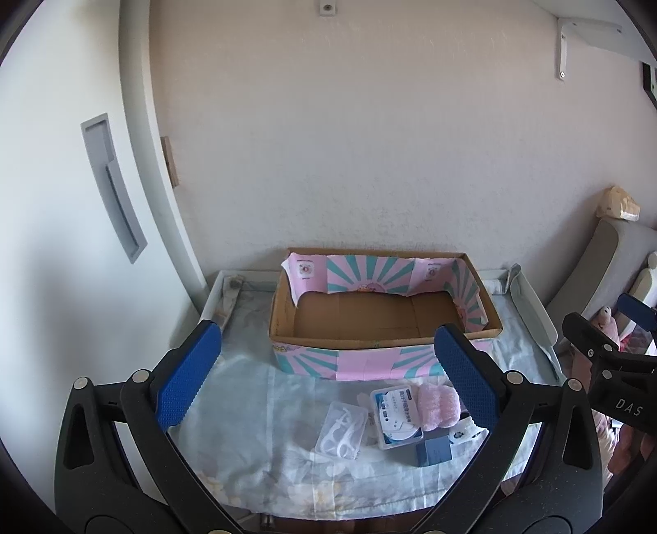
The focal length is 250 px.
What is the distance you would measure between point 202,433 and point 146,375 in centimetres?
29.0

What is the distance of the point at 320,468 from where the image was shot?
23.8 centimetres

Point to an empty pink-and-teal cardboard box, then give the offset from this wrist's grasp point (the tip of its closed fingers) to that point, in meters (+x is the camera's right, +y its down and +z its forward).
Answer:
(385, 361), offset (0.079, 0.084, 0.180)

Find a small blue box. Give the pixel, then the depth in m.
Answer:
(433, 452), 0.240 m

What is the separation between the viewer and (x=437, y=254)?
41.3cm

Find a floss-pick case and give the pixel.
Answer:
(341, 429)

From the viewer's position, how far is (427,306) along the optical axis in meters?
0.43

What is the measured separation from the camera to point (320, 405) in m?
0.31

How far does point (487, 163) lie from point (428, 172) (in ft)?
0.35

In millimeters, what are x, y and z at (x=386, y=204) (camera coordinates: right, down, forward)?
(97, -105, 382)

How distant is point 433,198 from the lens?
37.5cm

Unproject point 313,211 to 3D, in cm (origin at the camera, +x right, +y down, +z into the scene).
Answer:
(-1.9, -9.5, 39.9)

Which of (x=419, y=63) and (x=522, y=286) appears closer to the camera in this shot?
(x=419, y=63)

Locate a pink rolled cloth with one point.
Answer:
[437, 407]

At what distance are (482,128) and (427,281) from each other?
28.7 cm

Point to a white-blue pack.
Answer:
(396, 413)

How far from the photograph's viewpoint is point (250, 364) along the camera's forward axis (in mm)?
360

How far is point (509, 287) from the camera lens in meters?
0.46

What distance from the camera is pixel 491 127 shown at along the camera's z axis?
0.28m

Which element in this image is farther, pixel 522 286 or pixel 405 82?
pixel 522 286

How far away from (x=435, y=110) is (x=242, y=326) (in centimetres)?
46.8

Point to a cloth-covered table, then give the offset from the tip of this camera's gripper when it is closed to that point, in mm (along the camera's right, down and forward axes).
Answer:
[254,414], offset (-97, 162, 166)

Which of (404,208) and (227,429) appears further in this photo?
(404,208)
